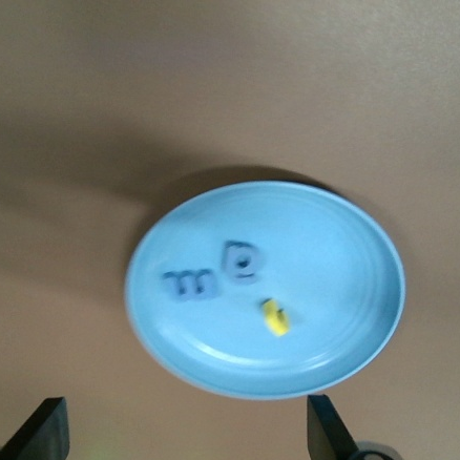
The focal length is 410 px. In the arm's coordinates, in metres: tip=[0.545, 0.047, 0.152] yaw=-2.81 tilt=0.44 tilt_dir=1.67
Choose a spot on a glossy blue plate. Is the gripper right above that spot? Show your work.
Glossy blue plate: at (249, 244)
Going straight down, the gripper lands at: (219, 232)
Gap right in the picture ≈ 0.021 m
Gap up in the picture ≈ -0.008 m
Picture right, in the arm's axes = (cos(yaw), sin(yaw)) = (cos(-2.81), sin(-2.81)) = (-0.946, -0.326)
Picture up, in the arm's axes = (-sin(yaw), cos(yaw)) = (0.326, -0.946)
Move = gap right × picture right + gap up × picture up = 0.021 × (-0.946, -0.326) + (-0.008) × (0.326, -0.946) = (-0.022, 0.001) m
New position = tip + move = (0.545, 0.047) + (-0.022, 0.001) = (0.523, 0.048) m
Length of the move = √((-0.022)² + 0.001²) = 0.022 m
Lined up (within 0.02 m)? 0.022 ≥ 0.02, so no
